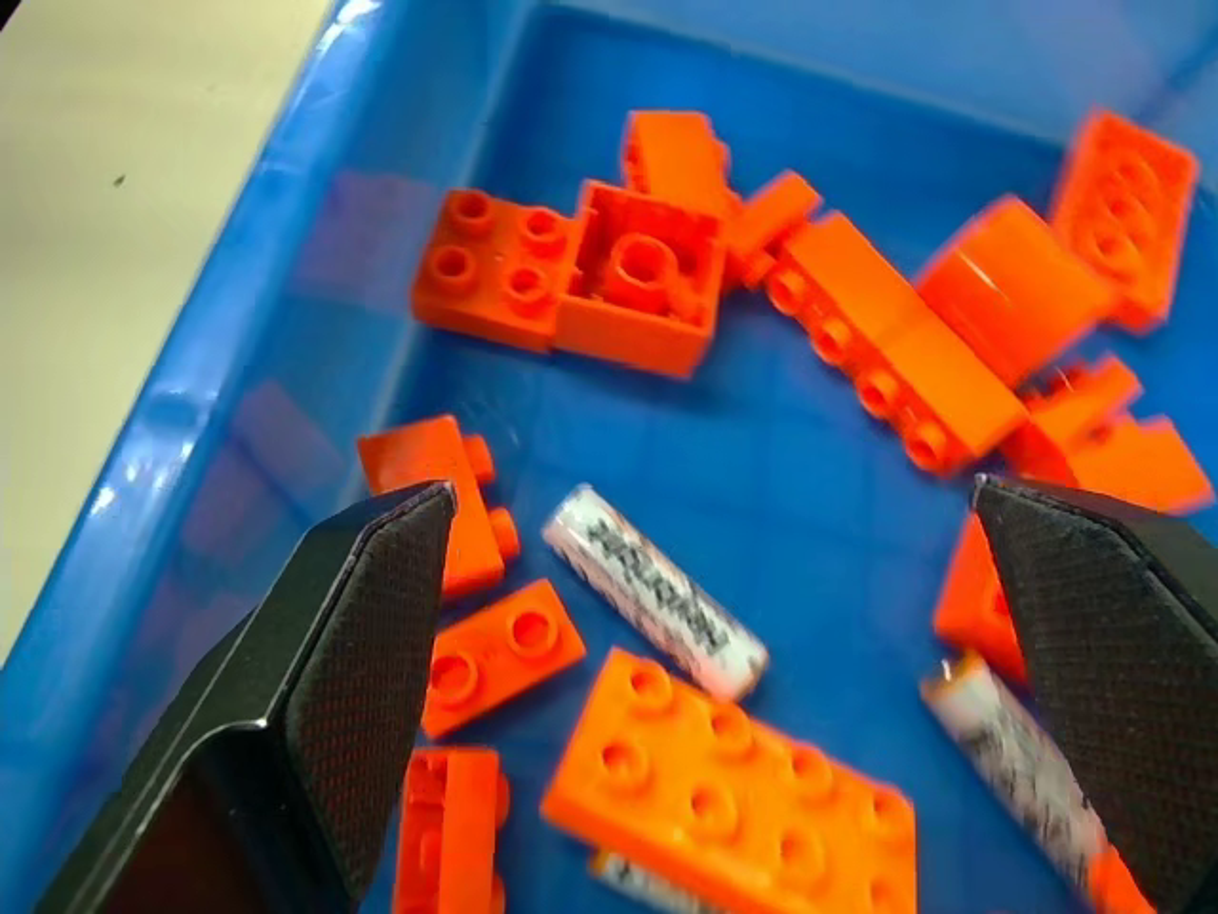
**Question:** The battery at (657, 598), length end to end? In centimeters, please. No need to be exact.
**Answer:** 5

